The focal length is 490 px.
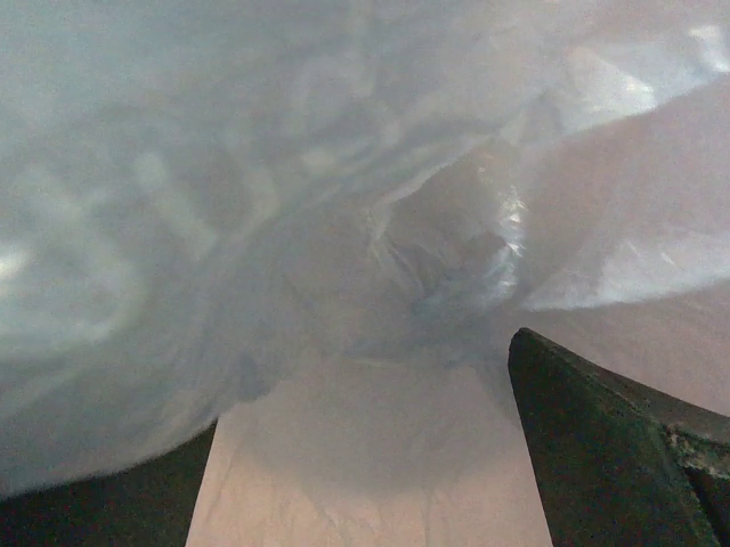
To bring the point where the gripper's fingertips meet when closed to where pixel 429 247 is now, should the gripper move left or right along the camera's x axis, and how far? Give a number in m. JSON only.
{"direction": "right", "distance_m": 0.025}

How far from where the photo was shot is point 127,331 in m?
0.215

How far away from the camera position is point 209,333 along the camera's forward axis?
21.2cm

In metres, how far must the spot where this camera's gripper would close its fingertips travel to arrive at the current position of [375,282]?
0.055

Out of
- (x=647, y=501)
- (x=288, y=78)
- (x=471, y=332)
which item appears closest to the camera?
(x=647, y=501)

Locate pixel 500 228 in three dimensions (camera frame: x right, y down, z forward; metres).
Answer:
(0.054, -0.018, 0.196)

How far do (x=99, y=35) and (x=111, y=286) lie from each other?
9.8cm

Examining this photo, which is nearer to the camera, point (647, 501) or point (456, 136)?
point (647, 501)

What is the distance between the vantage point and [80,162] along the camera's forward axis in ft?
0.652

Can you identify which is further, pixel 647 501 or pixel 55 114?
pixel 55 114

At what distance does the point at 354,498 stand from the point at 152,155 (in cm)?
17.7

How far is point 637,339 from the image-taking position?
0.689 feet

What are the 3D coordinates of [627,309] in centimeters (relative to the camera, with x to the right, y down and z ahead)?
(11.1, 1.5, 20.6)

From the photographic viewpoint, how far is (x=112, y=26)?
18.1 centimetres

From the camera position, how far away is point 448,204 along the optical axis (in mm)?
198

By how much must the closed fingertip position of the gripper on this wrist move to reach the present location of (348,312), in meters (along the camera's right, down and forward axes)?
(-0.008, -0.004, 0.058)

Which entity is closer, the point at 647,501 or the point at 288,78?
the point at 647,501

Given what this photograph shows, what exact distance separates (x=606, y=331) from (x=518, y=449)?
0.066 m

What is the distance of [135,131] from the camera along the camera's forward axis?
7.70 inches

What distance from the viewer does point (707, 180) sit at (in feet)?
0.632

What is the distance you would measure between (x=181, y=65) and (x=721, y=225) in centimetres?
22.1

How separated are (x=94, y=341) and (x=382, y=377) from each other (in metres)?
0.127

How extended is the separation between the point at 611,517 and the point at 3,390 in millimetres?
236

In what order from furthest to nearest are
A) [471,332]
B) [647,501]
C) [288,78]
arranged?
[471,332], [288,78], [647,501]

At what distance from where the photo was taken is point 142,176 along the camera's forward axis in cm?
20.1

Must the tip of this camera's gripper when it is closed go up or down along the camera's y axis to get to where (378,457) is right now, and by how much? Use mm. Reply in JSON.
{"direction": "down", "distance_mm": 64}

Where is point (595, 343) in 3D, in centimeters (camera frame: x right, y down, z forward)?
(10.0, 3.1, 21.2)
